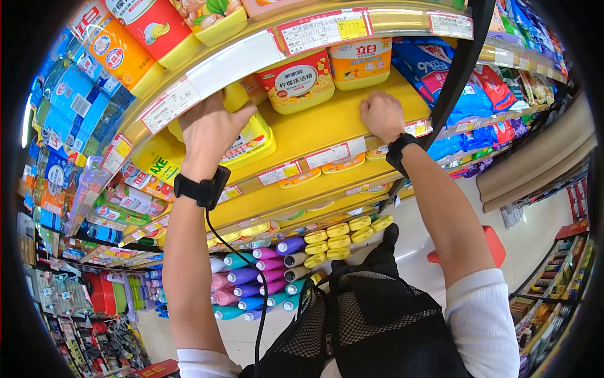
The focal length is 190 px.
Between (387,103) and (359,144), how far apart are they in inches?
4.17

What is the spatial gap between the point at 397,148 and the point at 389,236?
1.134 metres

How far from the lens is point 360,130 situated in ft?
1.206

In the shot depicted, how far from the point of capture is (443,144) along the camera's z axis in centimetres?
56.6

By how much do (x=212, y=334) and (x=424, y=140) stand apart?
23.08 inches

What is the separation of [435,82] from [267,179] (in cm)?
46.3

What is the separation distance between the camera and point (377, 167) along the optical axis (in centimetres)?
71.2

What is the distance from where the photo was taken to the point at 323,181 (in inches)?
25.77

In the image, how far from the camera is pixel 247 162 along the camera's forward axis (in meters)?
0.382

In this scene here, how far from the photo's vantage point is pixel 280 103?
14.94 inches

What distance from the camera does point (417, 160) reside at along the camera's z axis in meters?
0.265

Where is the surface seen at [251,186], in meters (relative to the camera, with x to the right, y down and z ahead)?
(-0.125, -0.020, 0.417)

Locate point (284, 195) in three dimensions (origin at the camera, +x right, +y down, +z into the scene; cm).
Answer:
(-8.3, 0.0, 66.3)

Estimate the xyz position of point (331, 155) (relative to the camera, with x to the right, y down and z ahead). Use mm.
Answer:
(48, -81, 388)

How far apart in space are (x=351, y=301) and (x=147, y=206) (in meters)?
0.543

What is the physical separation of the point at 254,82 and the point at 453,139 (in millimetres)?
711

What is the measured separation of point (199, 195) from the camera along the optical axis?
0.216 meters

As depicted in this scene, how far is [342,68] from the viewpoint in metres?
0.339
